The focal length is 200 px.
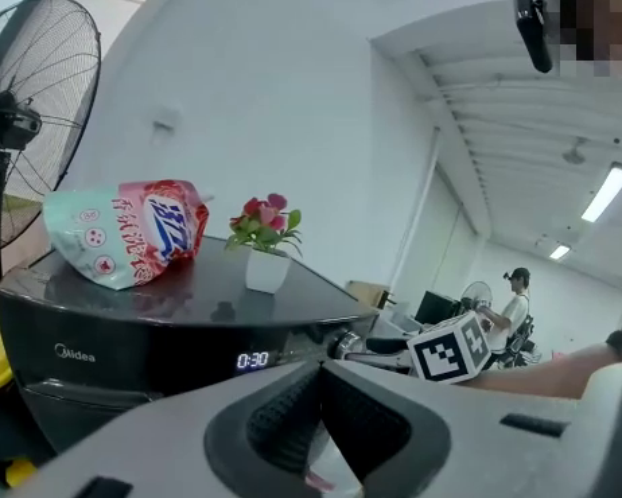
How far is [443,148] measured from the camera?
2.013 meters

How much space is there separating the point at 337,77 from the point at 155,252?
1340mm

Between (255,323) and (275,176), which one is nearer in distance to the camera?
(255,323)

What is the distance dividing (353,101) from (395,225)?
1054mm

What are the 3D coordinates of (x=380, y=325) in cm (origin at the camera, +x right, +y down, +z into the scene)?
(54.4, 59.4, 147.5)

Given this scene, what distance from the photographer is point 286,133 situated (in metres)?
0.964

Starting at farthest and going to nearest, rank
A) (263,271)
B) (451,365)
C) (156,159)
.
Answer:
1. (156,159)
2. (263,271)
3. (451,365)

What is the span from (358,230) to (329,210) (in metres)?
0.323

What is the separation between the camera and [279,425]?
2.55 inches

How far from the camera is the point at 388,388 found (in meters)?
0.067

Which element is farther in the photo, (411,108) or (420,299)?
(420,299)

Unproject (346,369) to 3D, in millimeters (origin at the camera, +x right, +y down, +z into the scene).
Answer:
(18, 60, 90)

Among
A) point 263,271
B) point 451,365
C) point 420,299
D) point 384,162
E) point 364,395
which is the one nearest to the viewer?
point 364,395

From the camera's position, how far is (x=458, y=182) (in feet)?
8.407

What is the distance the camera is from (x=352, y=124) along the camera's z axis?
45.98 inches

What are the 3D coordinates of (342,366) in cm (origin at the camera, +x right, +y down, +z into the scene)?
(1.6, 6.0, 9.3)

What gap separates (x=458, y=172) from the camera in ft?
7.854

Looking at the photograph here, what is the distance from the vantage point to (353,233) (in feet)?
4.670

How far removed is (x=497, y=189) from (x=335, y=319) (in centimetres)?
381.4

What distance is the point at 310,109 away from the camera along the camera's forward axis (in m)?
0.990

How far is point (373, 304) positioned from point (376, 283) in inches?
7.91

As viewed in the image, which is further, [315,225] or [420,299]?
[420,299]

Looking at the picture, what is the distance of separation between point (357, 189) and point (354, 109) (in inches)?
20.36
